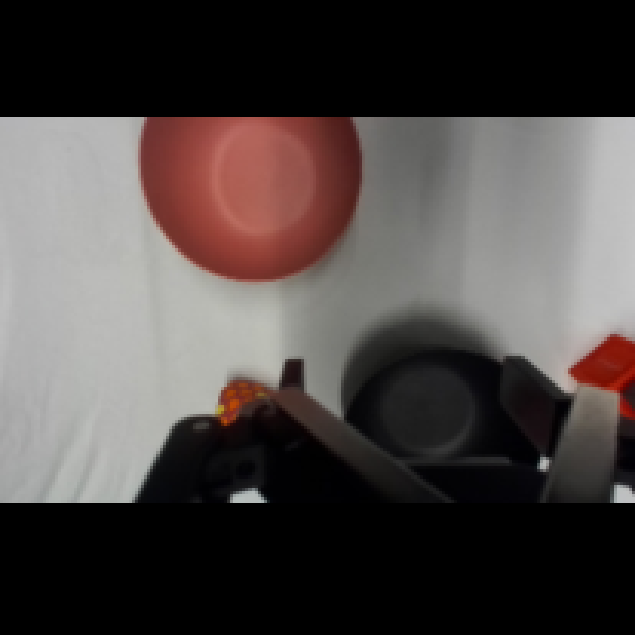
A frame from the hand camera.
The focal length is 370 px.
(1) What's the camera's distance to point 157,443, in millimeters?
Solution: 418 mm
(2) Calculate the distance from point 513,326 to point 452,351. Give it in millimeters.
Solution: 95 mm
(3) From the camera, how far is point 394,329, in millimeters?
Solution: 369 mm
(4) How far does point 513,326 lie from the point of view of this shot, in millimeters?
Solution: 359 mm
